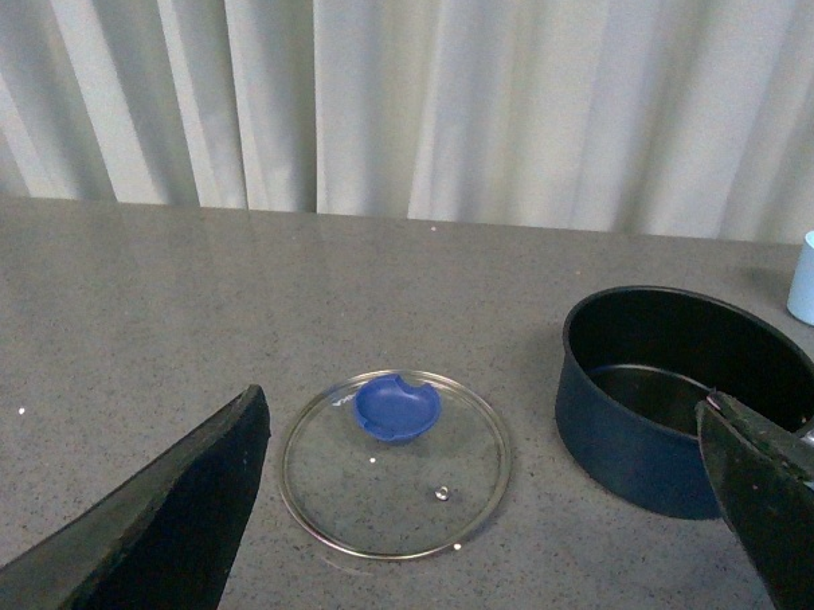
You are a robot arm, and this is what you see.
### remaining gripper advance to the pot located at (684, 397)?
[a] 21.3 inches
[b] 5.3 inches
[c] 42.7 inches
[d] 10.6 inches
d

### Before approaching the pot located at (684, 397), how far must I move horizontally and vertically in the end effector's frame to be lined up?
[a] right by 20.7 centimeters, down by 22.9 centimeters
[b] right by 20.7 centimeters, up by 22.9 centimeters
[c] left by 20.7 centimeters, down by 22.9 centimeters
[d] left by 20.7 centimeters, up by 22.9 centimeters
a

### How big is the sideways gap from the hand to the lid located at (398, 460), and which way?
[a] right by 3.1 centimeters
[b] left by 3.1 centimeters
b

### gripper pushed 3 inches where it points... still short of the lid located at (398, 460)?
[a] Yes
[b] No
a

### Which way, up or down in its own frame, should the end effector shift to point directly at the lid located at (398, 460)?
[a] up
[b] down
b

